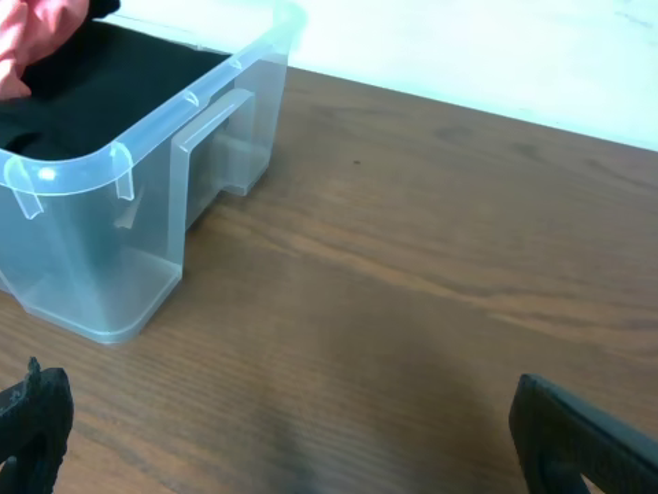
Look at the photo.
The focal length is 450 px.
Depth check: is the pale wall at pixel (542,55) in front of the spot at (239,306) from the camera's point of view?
No.
